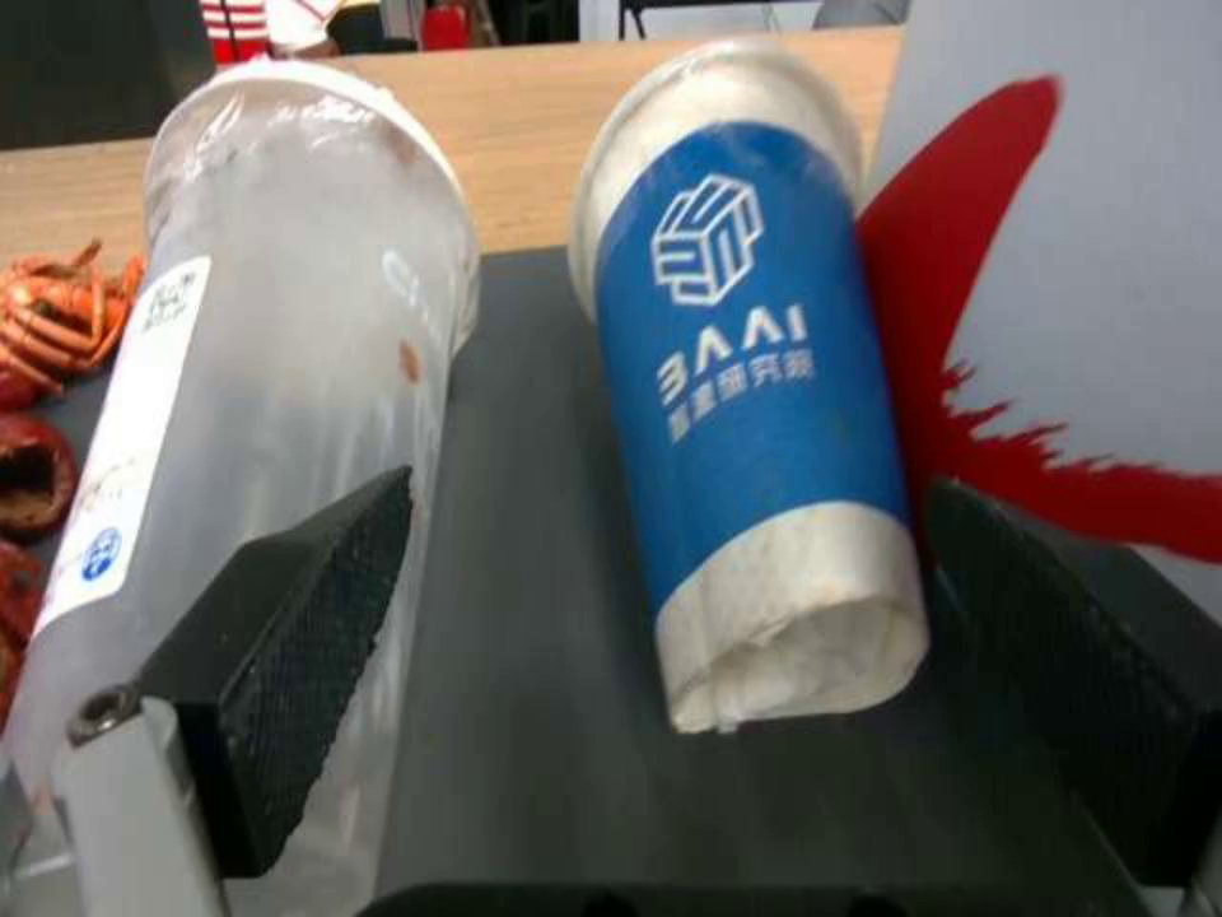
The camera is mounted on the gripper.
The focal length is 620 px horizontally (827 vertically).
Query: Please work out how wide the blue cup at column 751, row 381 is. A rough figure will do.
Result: I'd say 6 cm.
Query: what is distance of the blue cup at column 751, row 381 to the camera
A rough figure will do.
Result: Maybe 13 cm.
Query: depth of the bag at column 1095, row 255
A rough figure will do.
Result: Around 11 cm.
